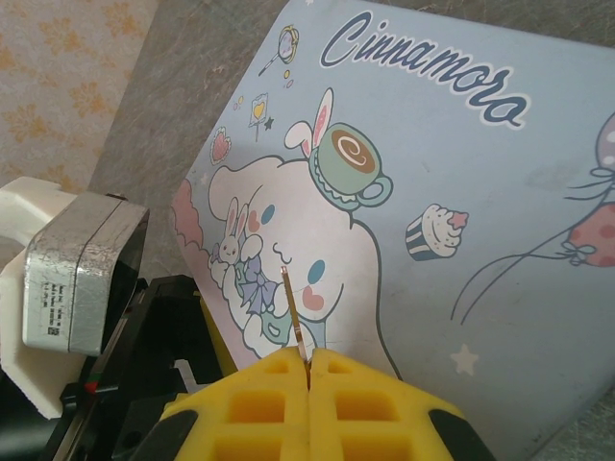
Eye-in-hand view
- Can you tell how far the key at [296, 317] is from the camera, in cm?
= 10.5
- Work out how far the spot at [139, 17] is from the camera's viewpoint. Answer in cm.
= 62.9
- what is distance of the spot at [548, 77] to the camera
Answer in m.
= 0.084
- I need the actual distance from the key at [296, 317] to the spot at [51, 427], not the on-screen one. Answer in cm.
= 10.8
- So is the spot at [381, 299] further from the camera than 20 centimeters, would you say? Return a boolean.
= false
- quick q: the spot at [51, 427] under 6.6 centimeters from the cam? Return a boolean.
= false
